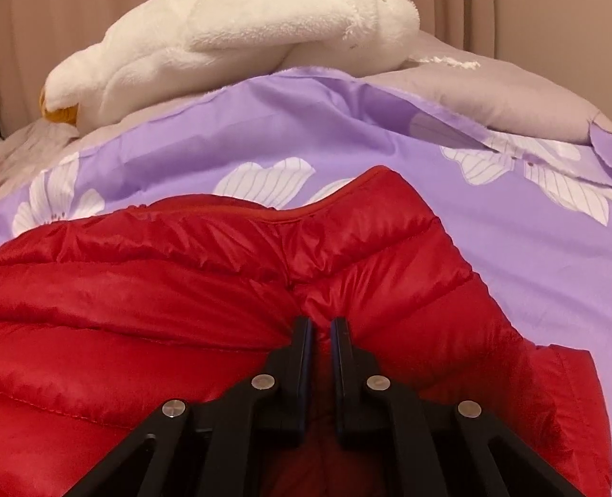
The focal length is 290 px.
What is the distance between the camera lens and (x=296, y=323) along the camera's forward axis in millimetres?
110

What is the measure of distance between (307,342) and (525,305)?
0.098 m

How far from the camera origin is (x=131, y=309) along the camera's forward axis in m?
0.114

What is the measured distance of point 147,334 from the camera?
0.358 ft

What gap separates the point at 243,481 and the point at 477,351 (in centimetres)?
8.6

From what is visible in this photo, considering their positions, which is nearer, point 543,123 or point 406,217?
point 406,217

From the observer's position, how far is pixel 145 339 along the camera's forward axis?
0.110 m

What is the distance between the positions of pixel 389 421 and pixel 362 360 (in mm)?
25

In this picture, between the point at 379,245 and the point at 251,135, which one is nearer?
the point at 379,245

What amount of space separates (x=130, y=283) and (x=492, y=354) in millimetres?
156

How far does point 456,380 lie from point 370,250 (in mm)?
64

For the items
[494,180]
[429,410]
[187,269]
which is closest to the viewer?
[429,410]

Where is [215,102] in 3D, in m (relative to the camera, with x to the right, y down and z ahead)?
(-0.083, -0.130, 0.237)

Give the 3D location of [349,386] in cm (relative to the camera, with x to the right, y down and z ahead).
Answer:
(1.2, 3.9, 7.7)

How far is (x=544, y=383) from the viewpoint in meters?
0.073

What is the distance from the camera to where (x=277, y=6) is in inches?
8.66

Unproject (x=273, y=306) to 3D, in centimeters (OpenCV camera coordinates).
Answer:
(-1.4, 2.4, 12.2)

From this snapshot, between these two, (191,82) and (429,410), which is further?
(191,82)

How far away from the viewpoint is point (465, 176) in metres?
0.182

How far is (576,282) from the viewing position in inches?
4.12

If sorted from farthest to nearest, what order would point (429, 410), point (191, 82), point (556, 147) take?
point (191, 82) → point (556, 147) → point (429, 410)

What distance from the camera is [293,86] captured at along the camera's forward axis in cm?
22.4

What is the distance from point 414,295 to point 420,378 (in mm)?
33
